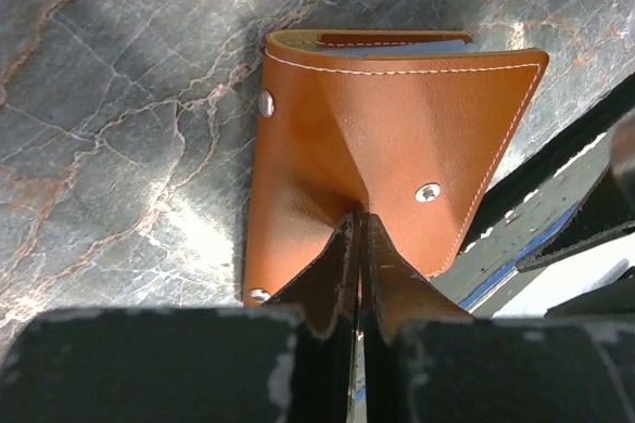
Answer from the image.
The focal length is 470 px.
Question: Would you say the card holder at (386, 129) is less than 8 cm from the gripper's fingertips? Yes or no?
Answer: yes

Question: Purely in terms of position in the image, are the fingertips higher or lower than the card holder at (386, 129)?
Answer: lower

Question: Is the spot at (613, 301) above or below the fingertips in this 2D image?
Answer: below

